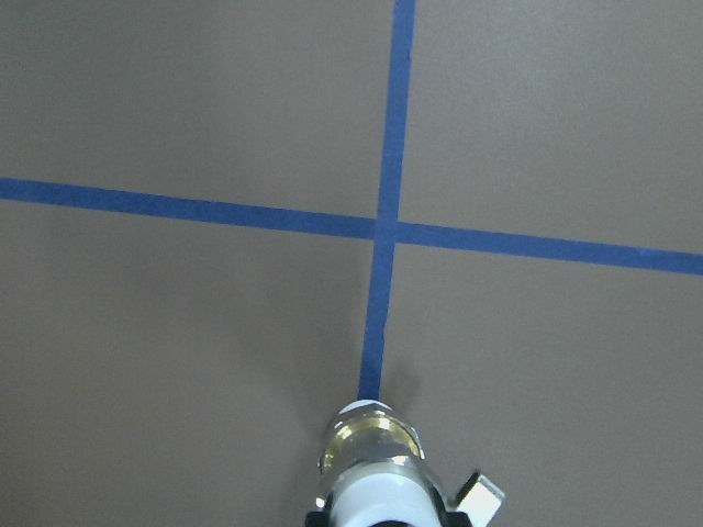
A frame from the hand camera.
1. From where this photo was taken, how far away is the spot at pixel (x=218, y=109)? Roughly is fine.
Approximately 26 cm.
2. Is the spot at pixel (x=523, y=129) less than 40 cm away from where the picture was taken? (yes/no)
Yes.
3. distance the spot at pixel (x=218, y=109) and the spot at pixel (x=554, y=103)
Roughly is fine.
Approximately 16 cm.
